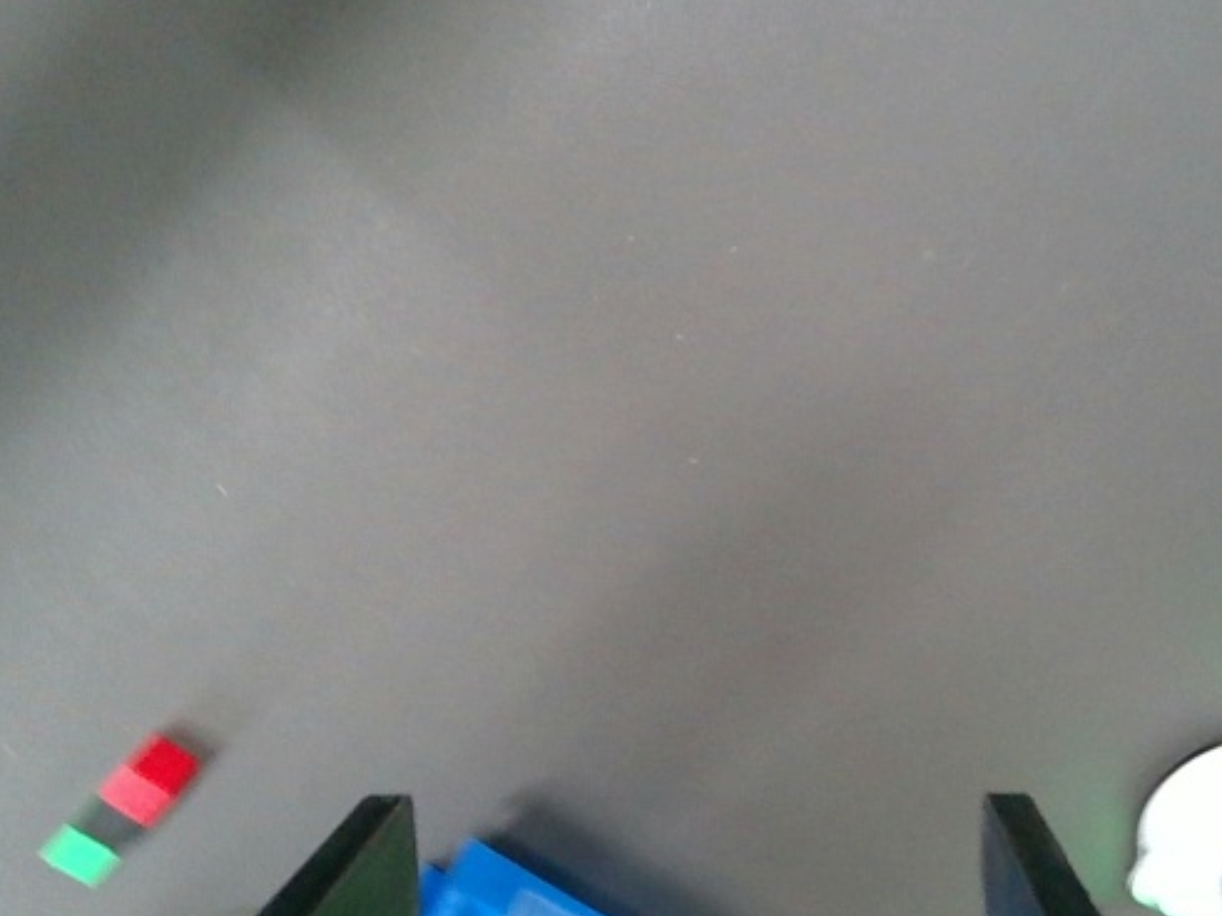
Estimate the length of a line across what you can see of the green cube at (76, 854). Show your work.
Real size ≈ 4.3 cm
Opposite edges: (49, 839), (108, 872)
Size in pixels = √((108 − 49)² + (872 − 839)²) = 68 px
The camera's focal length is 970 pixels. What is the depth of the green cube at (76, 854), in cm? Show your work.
Depth = focal length × real size / size in pixels = 970 × 4.3 / 68 = 61.3 cm
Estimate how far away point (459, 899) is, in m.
0.637
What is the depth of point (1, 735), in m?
0.649
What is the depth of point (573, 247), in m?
0.555
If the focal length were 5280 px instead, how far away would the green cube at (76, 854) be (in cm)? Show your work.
Depth = focal length × real size / size in pixels = 5280 × 4.3 / 68 = 333.9 cm
